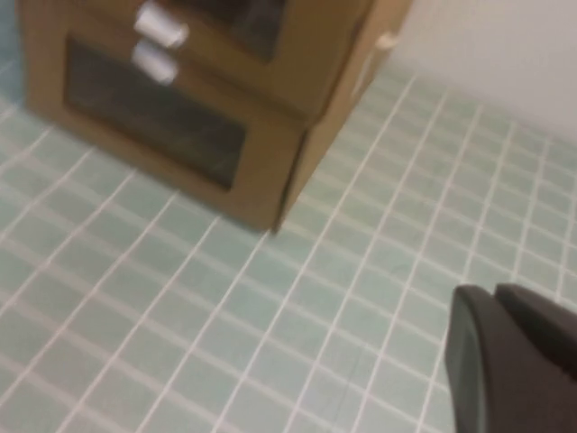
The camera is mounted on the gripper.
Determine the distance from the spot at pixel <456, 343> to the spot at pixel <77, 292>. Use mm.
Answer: ~407 mm.
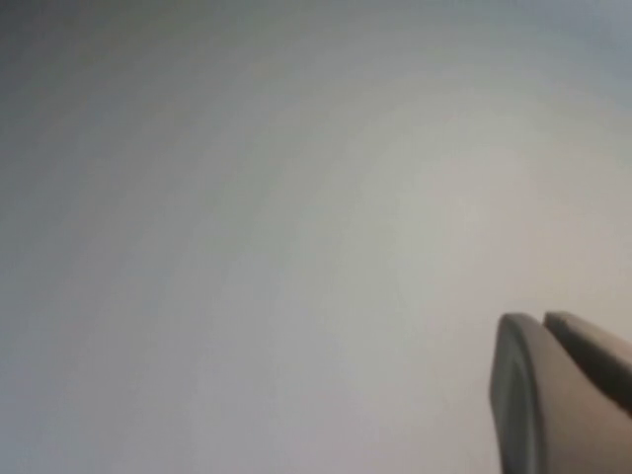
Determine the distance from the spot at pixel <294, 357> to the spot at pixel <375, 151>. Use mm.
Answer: ~163 mm.
